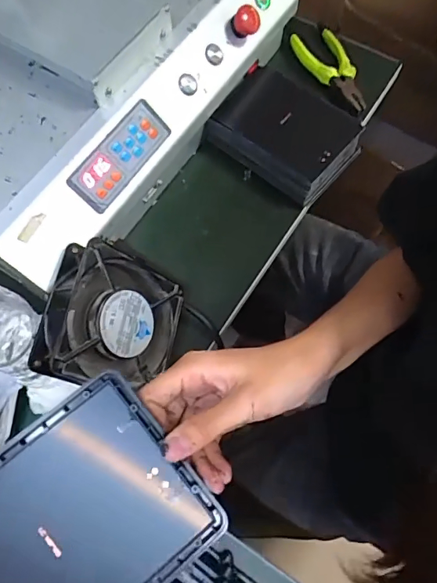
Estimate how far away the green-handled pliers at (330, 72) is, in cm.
56.9
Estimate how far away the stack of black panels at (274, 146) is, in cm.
52.9
